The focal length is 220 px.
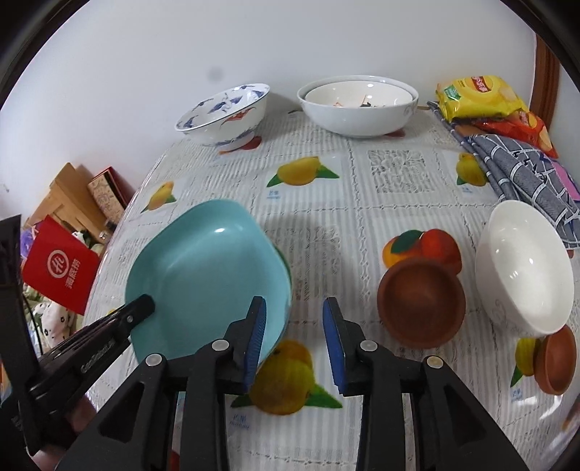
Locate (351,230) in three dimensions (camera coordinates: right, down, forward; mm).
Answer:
(56, -17, 215)

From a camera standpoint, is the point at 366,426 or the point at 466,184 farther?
the point at 466,184

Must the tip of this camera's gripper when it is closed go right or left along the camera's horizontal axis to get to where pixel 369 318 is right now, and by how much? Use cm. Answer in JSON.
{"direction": "right", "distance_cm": 5.9}

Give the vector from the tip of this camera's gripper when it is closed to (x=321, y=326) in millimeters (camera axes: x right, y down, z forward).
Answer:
(21, 28, 42)

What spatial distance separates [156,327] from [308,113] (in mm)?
328

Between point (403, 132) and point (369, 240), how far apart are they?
9.01 inches

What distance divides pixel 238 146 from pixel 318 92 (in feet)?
0.574

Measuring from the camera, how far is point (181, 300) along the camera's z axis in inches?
6.80

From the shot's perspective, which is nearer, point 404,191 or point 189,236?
point 189,236

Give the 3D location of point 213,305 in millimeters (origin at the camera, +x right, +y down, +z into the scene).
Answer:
(-64, 47, 166)

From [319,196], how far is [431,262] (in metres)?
0.143

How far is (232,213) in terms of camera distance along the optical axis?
0.176m

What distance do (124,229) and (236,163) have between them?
0.757 feet

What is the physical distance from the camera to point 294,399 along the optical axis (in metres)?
0.142

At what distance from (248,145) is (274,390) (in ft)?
1.189

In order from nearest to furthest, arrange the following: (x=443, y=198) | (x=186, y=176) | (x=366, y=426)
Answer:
(x=366, y=426) < (x=443, y=198) < (x=186, y=176)

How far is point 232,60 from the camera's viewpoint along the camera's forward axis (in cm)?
31.7

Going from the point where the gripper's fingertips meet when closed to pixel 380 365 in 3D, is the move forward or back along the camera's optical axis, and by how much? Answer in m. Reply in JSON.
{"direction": "back", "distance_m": 0.066}

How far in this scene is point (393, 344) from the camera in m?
0.150

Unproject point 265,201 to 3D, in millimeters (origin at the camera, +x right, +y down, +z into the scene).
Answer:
(-35, -53, 260)

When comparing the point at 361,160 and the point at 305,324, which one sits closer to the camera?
the point at 305,324

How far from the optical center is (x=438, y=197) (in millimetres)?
215

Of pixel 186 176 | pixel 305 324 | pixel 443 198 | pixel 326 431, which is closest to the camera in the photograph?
pixel 326 431

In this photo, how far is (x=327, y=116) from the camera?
0.263 meters

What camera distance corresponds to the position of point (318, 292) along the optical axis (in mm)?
188

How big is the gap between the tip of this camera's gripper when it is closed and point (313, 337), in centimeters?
5.5

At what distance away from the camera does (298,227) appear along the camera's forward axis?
23.0 centimetres
